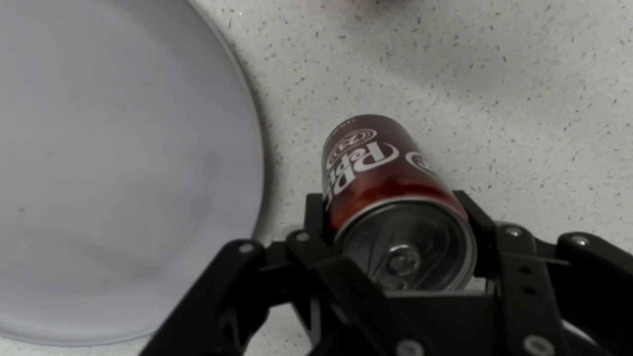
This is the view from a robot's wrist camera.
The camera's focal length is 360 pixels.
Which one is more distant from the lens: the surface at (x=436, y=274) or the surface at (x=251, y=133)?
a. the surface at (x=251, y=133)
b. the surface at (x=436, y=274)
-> a. the surface at (x=251, y=133)
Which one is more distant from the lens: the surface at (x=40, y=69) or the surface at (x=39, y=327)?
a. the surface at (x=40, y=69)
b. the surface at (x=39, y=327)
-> b. the surface at (x=39, y=327)
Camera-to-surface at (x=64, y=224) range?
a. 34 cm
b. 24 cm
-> b. 24 cm
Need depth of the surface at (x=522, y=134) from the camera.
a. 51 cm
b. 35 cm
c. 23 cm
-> c. 23 cm
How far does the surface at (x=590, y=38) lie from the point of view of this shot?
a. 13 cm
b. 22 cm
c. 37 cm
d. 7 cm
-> b. 22 cm
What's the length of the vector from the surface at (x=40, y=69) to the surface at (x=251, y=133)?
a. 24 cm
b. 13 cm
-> b. 13 cm
